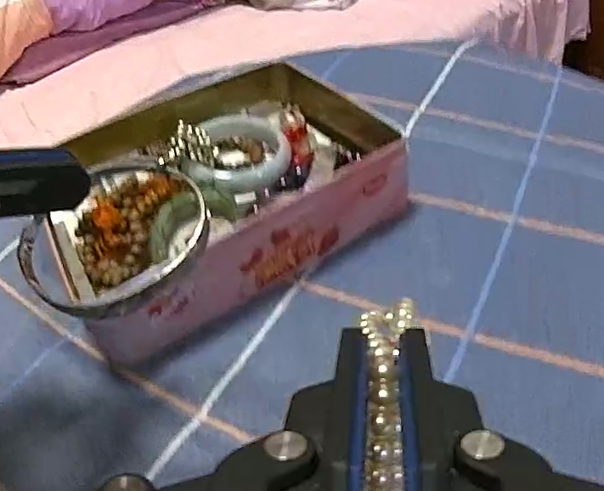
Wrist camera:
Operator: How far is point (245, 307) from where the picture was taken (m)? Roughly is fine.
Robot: 0.27 metres
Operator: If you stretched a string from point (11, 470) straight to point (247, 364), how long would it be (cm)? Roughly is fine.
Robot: 13 centimetres
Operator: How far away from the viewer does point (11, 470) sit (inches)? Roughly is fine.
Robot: 8 inches
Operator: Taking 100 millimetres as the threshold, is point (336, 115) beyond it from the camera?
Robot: yes
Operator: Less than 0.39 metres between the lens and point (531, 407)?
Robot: yes
